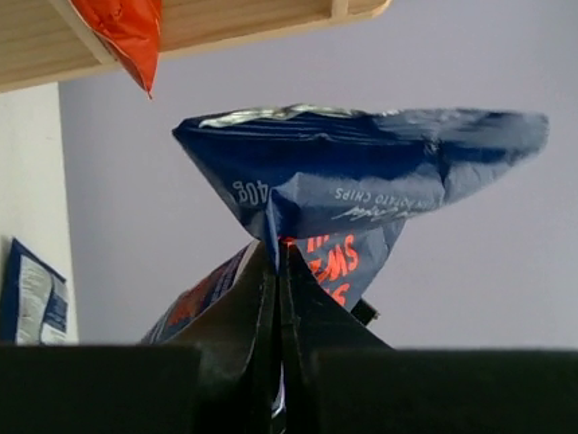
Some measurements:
In the real scene, the spot at (x=215, y=92) and the spot at (x=440, y=163) are separated by 0.83 metres, point to point.
The estimated depth of the spot at (x=514, y=175) from the camera is 0.86 metres.
From the lens, the spot at (x=213, y=67) is about 0.93 metres away.
The photo places the spot at (x=442, y=23) at a depth of 0.93 metres.
Straight-line distance, the spot at (x=514, y=175) to the spot at (x=213, y=67): 0.55 metres.
Between the spot at (x=440, y=163) and the spot at (x=215, y=92), the one lying at greater depth is the spot at (x=215, y=92).
